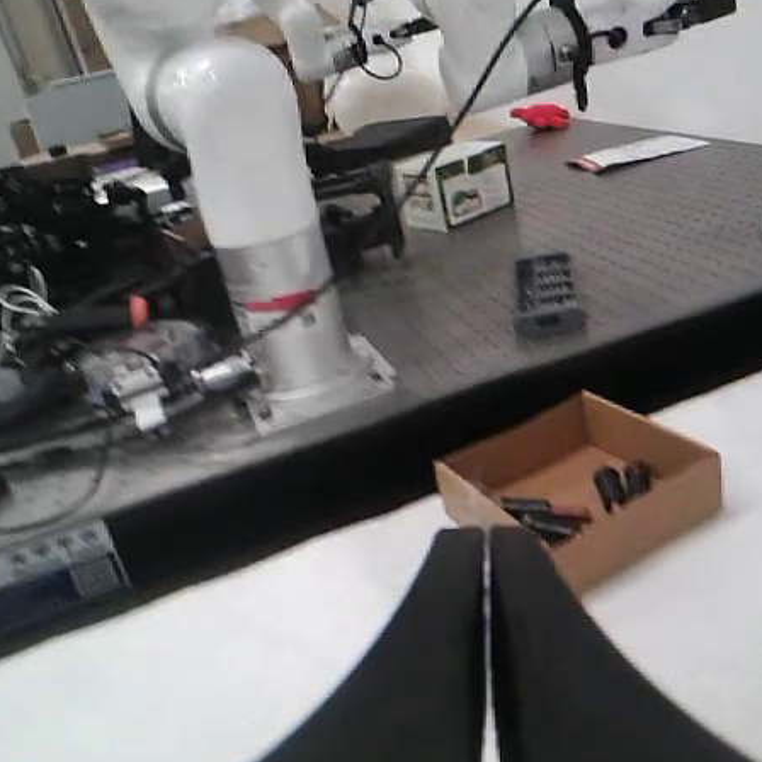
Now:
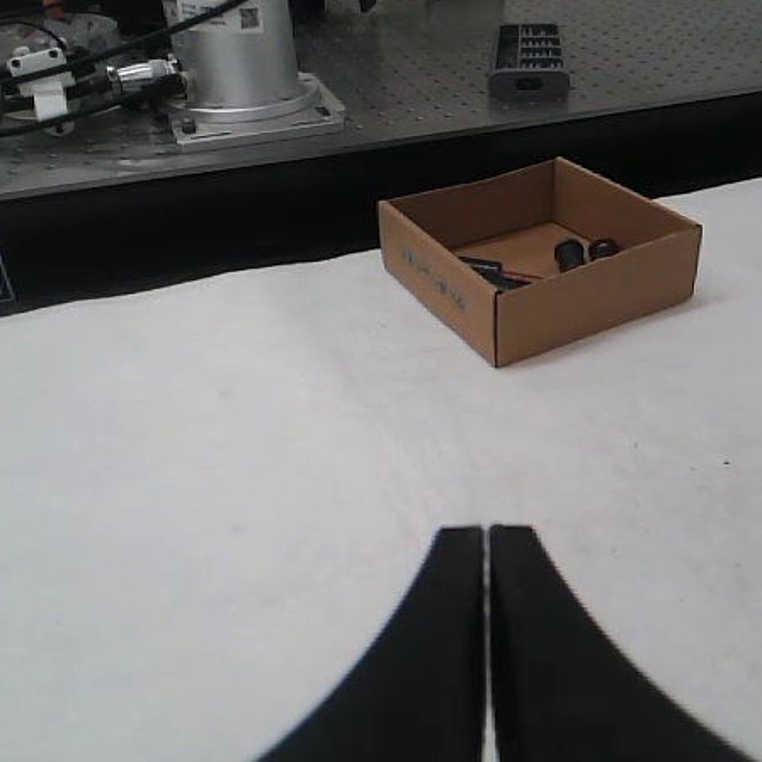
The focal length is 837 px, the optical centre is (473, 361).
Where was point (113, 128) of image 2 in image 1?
[201, 419]
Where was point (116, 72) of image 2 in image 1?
[200, 376]
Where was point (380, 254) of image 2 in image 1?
[440, 498]
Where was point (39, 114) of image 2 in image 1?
[141, 424]
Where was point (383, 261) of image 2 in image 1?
[444, 505]
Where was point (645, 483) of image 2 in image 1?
[704, 717]
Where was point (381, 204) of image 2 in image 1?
[436, 464]
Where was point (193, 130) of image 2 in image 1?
[269, 415]
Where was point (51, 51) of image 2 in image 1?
[147, 372]
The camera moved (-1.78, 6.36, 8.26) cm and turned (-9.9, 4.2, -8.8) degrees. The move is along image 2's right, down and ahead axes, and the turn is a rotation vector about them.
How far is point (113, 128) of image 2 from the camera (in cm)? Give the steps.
In image 1: (201, 419)
Lens distortion: small
Corrected for the turn = (201, 419) rotated by (9.9, -4.2, 8.8) degrees = (135, 225)
Shift in y = 225 - 128 = 97 px
Pixels from centre = 225 - 361 = -136 px
Depth = (focal length * move down - pixels from centre * move ahead) / shift = (837 * 6.36 - (-136) * 8.26) / 97 = (5323.32 - (-1123.36)) / 97 = 6446.68 / 97 = 66.5 cm
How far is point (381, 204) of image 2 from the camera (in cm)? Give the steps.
In image 1: (436, 464)
Lens distortion: small
Corrected for the turn = (436, 464) rotated by (9.9, -4.2, 8.8) degrees = (370, 308)
Shift in y = 308 - 204 = 104 px
Pixels from centre = 308 - 361 = -53 px
Depth = (focal length * move down - pixels from centre * move ahead) / shift = (837 * 6.36 - (-53) * 8.26) / 104 = (5323.32 - (-437.78)) / 104 = 5761.1 / 104 = 55.4 cm
